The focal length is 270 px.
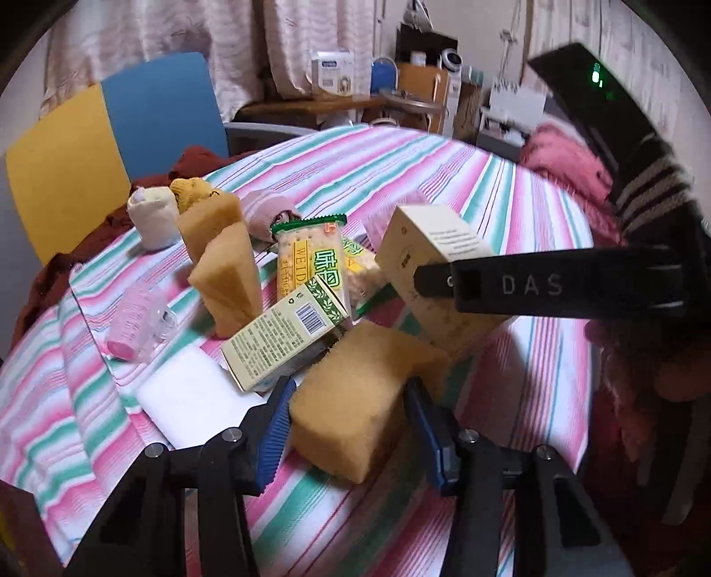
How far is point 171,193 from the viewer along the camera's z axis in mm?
234

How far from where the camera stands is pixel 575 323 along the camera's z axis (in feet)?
0.643

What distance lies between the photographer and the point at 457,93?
5.145 feet

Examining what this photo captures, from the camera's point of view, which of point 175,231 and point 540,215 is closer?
point 175,231

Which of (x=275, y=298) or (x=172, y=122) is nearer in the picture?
(x=275, y=298)

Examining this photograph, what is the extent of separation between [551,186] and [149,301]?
750 millimetres

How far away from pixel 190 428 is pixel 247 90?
1.286 meters

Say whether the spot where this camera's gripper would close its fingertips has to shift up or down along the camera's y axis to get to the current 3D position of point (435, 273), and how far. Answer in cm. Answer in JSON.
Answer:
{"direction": "up", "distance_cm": 5.5}

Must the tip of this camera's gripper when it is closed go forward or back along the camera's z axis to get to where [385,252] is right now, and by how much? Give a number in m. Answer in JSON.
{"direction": "forward", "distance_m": 0.053}

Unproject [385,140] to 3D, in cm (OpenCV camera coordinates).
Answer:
(7.7, -37.1, 50.9)

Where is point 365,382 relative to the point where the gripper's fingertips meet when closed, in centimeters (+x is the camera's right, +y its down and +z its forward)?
(0.7, -0.3, -1.4)

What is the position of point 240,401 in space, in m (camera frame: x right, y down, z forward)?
(-0.059, 0.049, 0.135)

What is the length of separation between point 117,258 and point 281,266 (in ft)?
0.819

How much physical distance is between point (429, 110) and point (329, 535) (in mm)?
1944

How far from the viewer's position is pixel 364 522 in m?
0.109

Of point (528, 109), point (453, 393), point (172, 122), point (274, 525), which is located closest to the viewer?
point (274, 525)

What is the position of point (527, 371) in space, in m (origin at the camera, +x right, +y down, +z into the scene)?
(0.131, 0.045, 0.167)

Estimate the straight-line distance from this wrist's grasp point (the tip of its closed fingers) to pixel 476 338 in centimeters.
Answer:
7.1

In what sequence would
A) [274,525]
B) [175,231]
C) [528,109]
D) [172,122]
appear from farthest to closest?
[528,109]
[172,122]
[175,231]
[274,525]

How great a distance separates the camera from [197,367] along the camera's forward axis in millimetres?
146

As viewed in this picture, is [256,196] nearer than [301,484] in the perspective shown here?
No

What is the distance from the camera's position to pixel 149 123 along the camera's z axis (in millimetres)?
502

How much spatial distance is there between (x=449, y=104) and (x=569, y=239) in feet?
6.680

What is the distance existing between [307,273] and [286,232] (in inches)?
1.83

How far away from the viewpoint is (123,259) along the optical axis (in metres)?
0.247

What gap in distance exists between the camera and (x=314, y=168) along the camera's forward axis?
1.255 feet

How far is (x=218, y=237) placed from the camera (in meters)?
0.180
